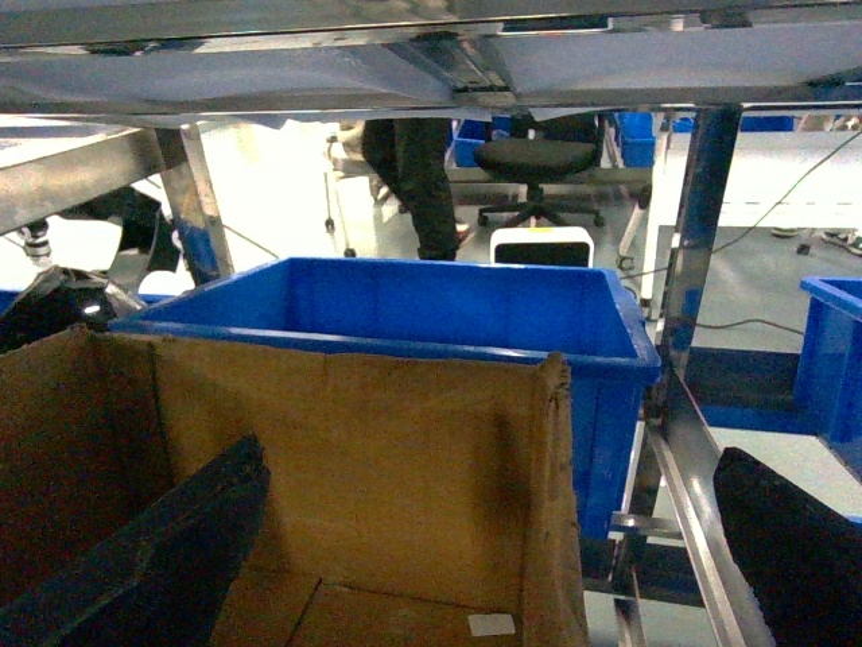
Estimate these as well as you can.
The small white sticker at (489, 623) appears at a camera distance of 36.7cm.
The TCP must translate sideways to align with the small white sticker at (489, 623), by 2.4cm right.
